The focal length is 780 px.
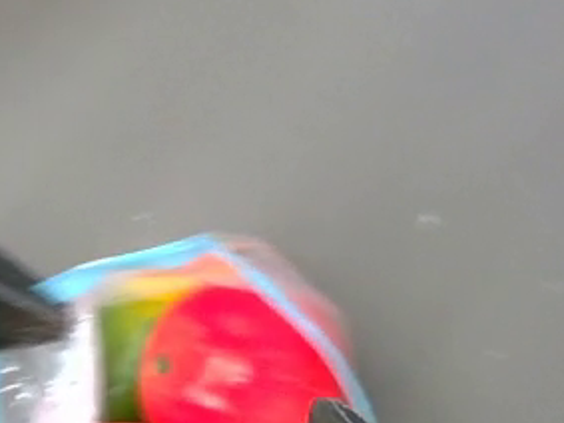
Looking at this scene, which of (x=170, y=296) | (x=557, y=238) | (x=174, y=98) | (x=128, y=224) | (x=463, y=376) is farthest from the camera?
(x=174, y=98)

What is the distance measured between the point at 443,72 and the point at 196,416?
264mm

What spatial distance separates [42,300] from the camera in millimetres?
258

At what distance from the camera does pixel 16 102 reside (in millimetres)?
506

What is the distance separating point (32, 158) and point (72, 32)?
0.104 m

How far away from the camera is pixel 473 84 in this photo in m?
0.456

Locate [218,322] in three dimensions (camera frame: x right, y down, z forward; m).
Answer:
(-0.024, 0.041, 0.290)

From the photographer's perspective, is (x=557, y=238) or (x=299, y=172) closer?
(x=557, y=238)

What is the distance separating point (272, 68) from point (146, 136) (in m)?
0.085

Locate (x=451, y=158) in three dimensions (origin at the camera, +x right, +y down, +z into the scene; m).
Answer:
(0.086, -0.026, 0.432)

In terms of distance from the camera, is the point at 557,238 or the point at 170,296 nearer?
the point at 170,296

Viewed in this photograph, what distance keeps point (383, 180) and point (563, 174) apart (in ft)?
0.283

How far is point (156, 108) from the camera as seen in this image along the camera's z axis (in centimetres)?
48.3

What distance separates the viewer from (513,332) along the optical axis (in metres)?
0.375

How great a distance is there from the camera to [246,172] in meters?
0.447

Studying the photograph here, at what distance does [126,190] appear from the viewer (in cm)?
45.2

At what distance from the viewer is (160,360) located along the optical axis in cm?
29.1

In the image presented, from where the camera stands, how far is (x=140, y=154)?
466 millimetres

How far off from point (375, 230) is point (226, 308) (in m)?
0.141

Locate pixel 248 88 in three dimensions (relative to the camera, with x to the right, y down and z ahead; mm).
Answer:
(-21, -72, 480)

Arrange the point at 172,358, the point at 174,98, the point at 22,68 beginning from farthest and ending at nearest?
1. the point at 22,68
2. the point at 174,98
3. the point at 172,358

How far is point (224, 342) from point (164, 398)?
0.103 ft
